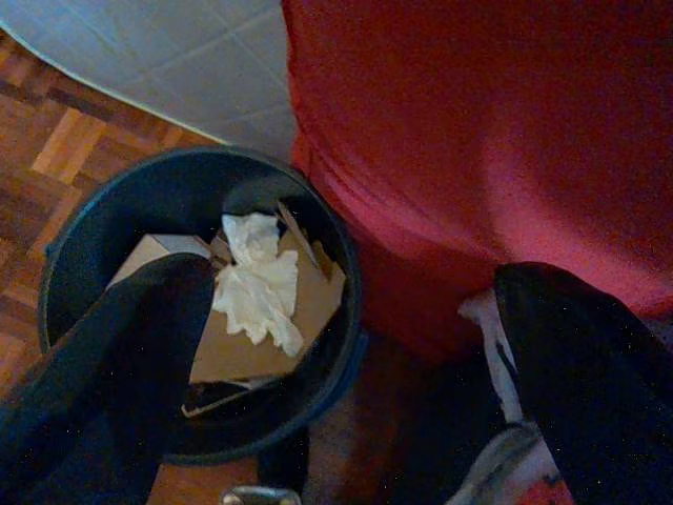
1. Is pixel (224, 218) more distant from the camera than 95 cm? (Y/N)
N.
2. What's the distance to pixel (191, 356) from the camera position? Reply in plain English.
Pixel (191, 356) has a depth from the camera of 9.4 cm.
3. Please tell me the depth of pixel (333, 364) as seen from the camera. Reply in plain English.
The depth of pixel (333, 364) is 39.0 cm.
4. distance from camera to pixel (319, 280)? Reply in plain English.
From where the picture was taken, pixel (319, 280) is about 46.0 cm away.
